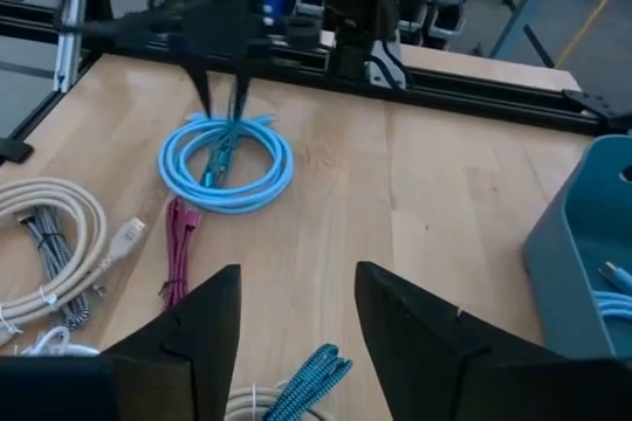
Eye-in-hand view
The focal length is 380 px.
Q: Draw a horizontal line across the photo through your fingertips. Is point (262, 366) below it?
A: yes
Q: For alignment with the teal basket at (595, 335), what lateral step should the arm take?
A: right 0.22 metres
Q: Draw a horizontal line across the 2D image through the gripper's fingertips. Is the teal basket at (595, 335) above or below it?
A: below
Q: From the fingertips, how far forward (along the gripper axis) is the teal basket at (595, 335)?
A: 0.12 metres
